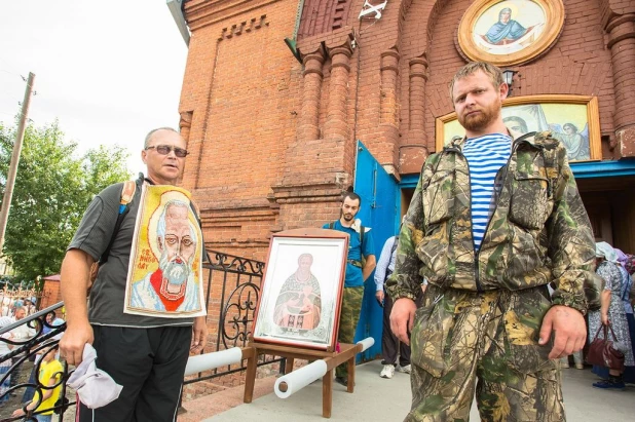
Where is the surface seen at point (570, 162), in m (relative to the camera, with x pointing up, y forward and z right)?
(0.63, 4.89, 3.32)

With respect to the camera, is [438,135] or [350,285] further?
[438,135]

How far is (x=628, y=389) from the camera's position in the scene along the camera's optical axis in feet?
13.9

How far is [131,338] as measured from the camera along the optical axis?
5.21 feet

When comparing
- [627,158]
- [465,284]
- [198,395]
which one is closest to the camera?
[465,284]

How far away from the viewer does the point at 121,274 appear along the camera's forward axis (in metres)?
1.66

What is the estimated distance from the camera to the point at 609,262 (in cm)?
454

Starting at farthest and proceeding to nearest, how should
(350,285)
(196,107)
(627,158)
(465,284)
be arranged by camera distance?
(196,107) > (627,158) > (350,285) > (465,284)

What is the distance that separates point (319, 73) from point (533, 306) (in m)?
5.41

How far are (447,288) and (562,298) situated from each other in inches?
15.3

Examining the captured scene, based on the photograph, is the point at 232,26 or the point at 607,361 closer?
the point at 607,361

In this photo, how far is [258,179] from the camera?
6.56 meters

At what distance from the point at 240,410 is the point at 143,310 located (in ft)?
5.26

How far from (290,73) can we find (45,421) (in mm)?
6424

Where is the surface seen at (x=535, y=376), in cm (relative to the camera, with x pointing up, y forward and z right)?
(-59, 133, 77)

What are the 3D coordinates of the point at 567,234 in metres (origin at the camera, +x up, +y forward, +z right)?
(-0.09, 1.42, 0.95)

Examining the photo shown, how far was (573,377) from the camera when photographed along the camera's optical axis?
192 inches

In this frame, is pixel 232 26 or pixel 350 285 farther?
pixel 232 26

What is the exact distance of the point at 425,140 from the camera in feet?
18.7

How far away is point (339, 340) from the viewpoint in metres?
3.73

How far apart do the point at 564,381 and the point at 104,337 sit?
16.8ft

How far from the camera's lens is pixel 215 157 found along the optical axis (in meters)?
7.30

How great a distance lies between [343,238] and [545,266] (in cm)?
200
